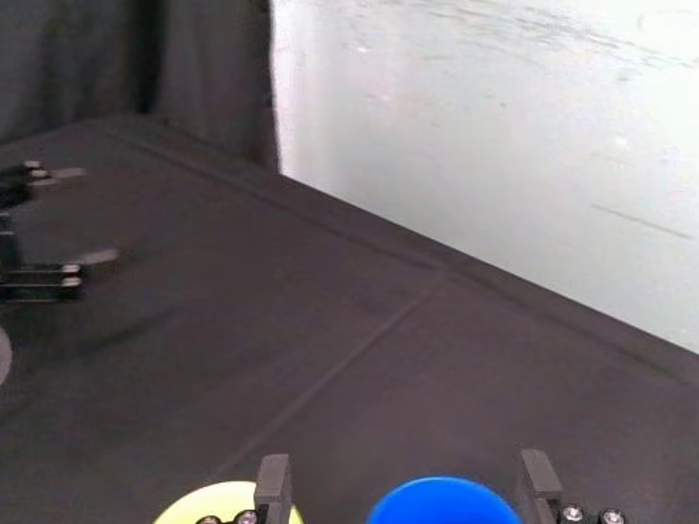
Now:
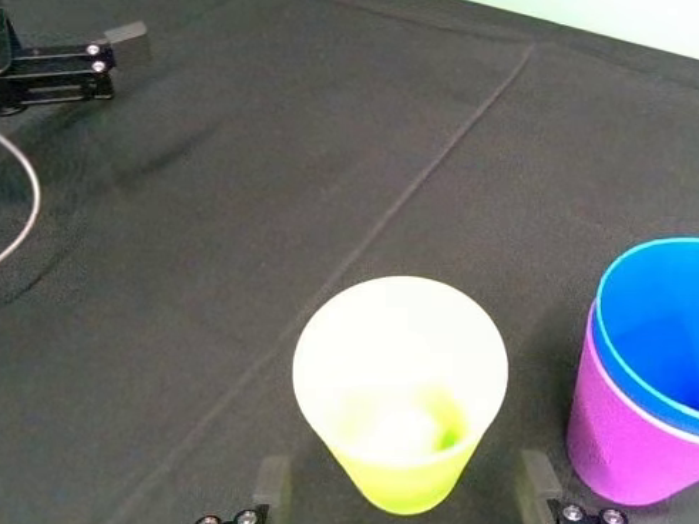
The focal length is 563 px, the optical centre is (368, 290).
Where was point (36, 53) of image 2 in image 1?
[28, 268]
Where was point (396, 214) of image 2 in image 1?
[299, 408]
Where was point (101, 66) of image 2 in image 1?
[76, 280]
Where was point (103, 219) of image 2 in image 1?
[58, 383]
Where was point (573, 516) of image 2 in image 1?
on the gripper
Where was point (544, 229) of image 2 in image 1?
[416, 436]
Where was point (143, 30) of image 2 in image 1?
[114, 256]
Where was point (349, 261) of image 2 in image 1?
[250, 445]
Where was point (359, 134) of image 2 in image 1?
[287, 333]
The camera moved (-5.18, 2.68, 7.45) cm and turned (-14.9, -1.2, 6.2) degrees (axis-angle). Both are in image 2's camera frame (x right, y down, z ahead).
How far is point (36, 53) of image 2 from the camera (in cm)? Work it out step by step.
In image 1: (28, 268)
Lens distortion: small
Corrected for the turn = (28, 268) rotated by (14.9, 1.2, -6.2) degrees = (24, 156)
Shift in y = 156 - 53 = 103 px
Pixels from centre = 156 - 290 = -134 px
Depth = (focal length × move down - pixels from centre × move ahead) / shift = (563 × 2.68 - (-134) × 7.45) / 103 = (1508.84 - (-998.3)) / 103 = 2507.14 / 103 = 24.3 cm
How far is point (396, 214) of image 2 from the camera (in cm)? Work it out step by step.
In image 1: (299, 408)
Lens distortion: small
Corrected for the turn = (299, 408) rotated by (14.9, 1.2, -6.2) degrees = (317, 266)
Shift in x = 317 - 396 = -79 px
Pixels from centre = 317 - 368 = -51 px
Depth = (focal length × move right - pixels from centre × move ahead) / shift = (563 × (-5.18) - (-51) × 7.45) / (-79) = (-2916.34 - (-379.95)) / (-79) = -2536.39 / (-79) = 32.1 cm
